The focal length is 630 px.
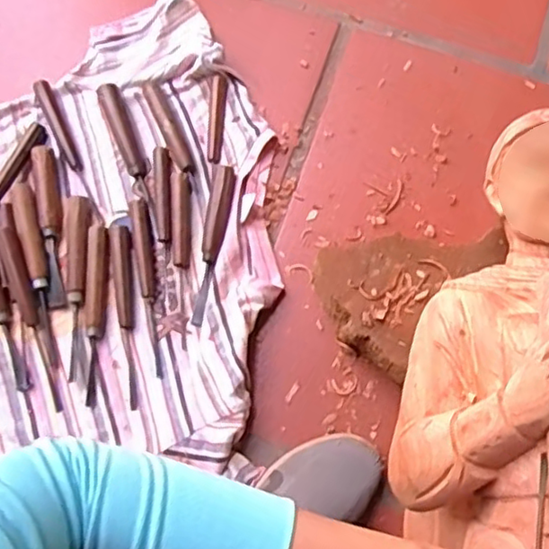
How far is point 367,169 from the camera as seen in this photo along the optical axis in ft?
2.332

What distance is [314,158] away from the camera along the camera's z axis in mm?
721

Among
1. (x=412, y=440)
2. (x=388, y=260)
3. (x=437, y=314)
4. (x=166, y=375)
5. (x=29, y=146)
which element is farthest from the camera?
(x=29, y=146)

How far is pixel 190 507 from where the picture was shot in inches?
13.23

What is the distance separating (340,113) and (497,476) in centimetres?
47.9

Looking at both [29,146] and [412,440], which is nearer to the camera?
[412,440]

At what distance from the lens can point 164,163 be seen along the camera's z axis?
2.362 ft

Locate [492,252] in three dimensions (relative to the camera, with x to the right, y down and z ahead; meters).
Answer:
(0.212, -0.023, 0.586)

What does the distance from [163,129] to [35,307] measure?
23.9 centimetres

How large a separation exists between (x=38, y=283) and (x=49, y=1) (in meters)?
0.401

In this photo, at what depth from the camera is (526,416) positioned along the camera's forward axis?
35.9 cm

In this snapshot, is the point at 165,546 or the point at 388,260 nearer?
the point at 165,546

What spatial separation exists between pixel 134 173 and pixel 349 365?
0.323 metres

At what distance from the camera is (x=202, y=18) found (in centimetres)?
79.0

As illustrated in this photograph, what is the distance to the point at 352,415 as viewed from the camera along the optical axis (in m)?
0.631

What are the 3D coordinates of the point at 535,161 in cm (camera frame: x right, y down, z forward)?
(20.0, -8.7, 45.7)

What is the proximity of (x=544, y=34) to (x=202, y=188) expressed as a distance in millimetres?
483

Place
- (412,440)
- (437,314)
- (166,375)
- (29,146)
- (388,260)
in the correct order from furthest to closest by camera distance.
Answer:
(29,146) > (166,375) > (388,260) > (437,314) > (412,440)

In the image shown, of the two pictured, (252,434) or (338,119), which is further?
(338,119)

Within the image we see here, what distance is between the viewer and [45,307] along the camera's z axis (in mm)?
684

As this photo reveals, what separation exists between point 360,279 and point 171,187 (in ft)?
0.827

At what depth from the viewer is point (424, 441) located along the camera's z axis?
0.399 metres

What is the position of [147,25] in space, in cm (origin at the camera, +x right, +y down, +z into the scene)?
(-15.5, -31.4, 78.7)
